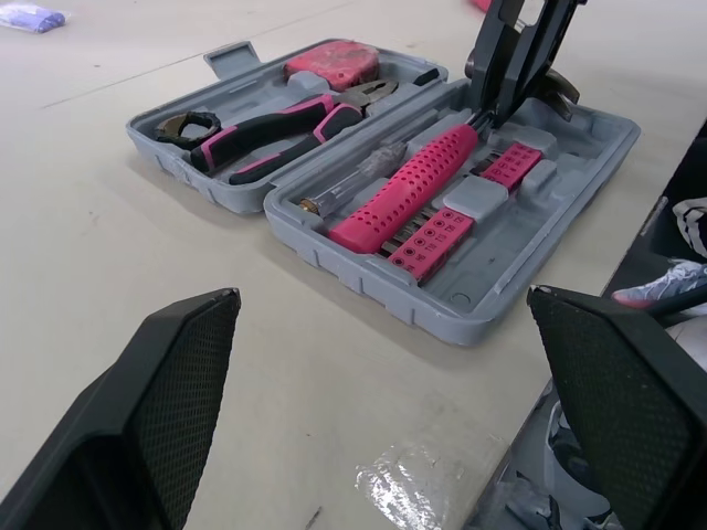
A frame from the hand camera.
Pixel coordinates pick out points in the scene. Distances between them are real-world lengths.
* **point column 42, row 371 distance from point column 212, row 117:** 175 millimetres
* **camera proximity point column 302, row 508 vs point column 42, row 371:** point column 302, row 508
* **depth reading for point column 375, row 431:** 140 millimetres
* **how much farther point column 212, row 117 is than point column 23, row 322:** 97 millimetres
* **camera range to point column 206, row 110:** 286 millimetres
* **measured depth of point column 603, row 269:** 188 millimetres
